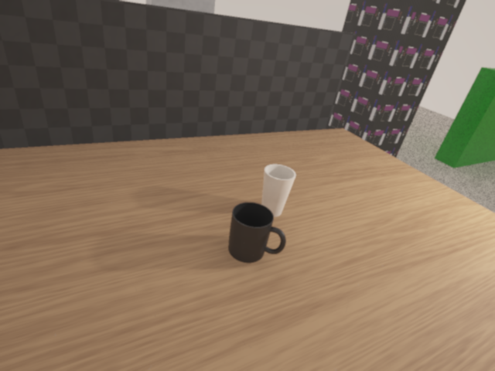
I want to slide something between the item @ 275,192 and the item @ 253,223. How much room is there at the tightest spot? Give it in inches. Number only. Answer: 3.1
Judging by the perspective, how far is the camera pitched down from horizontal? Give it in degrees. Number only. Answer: 31
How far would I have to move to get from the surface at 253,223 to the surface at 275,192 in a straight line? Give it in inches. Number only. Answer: 3.5
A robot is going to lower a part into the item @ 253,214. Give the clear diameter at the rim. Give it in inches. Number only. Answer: 2.7
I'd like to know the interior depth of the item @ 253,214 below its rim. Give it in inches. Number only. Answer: 3.0
